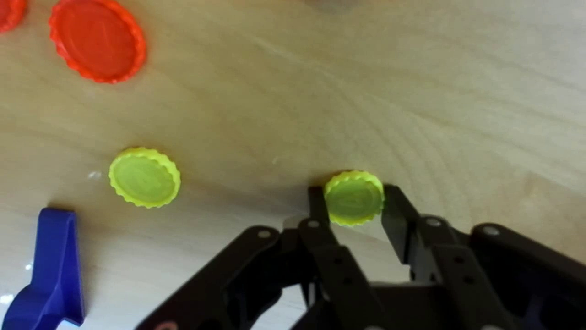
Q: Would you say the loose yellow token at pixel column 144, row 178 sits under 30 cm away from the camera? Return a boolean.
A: true
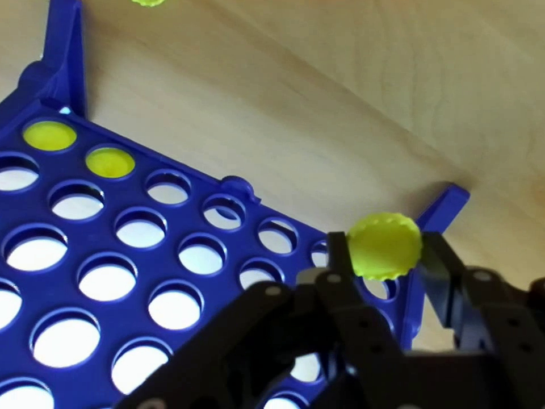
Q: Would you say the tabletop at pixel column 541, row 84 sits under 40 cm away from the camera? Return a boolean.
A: true
